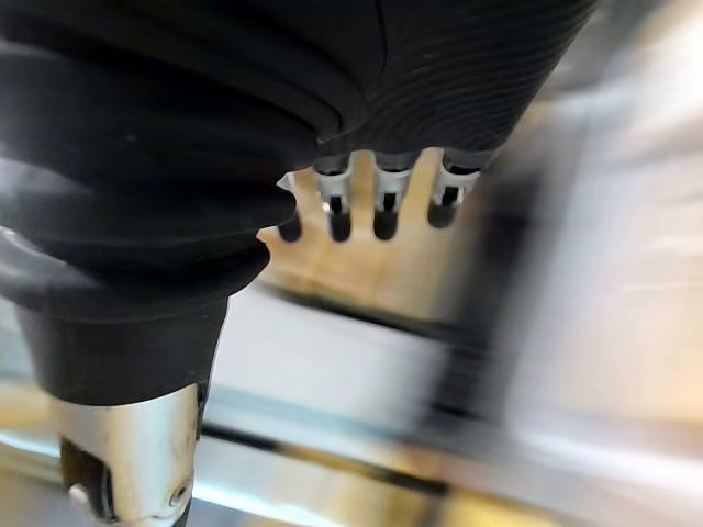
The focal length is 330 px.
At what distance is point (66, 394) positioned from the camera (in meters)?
0.069

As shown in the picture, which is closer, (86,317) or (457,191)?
(86,317)

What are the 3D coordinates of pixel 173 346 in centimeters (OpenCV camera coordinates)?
(-3.5, 1.4, 6.8)

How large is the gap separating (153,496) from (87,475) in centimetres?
1.6

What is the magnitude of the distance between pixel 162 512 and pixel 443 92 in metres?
0.120

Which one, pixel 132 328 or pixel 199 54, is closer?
pixel 199 54

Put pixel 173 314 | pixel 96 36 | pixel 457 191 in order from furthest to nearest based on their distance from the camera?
pixel 457 191 > pixel 173 314 > pixel 96 36

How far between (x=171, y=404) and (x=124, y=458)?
1.7 cm

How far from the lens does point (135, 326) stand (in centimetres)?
6.2

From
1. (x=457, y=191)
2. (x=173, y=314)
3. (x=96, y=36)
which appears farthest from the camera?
(x=457, y=191)

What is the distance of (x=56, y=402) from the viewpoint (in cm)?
7.3

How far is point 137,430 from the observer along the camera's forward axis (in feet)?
0.247

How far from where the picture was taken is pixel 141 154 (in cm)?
4.3

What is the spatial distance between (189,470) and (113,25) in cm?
14.4

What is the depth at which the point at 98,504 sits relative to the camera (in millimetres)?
80

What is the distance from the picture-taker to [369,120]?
6.9cm

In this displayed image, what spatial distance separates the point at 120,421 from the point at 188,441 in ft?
0.072

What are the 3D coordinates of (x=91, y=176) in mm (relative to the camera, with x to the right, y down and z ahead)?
(-33, -13, 44)

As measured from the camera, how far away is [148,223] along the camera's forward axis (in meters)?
0.046

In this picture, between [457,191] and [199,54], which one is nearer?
[199,54]

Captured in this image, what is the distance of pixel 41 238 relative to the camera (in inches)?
1.93

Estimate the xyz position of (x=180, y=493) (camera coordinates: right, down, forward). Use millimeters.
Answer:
(-46, 61, 93)
